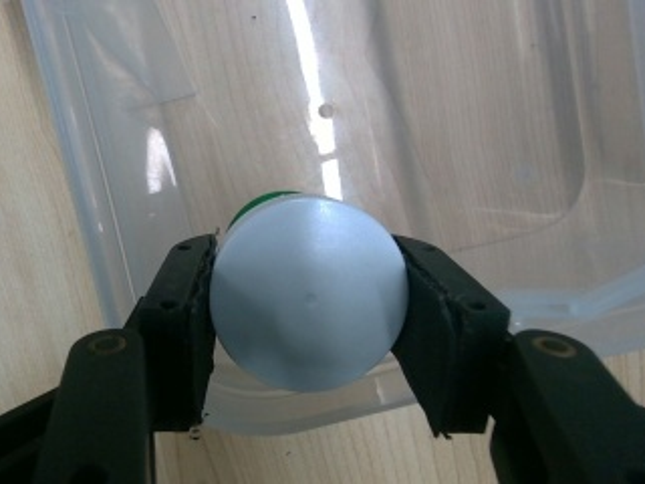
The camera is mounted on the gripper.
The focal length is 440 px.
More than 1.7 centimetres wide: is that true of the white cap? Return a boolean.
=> True
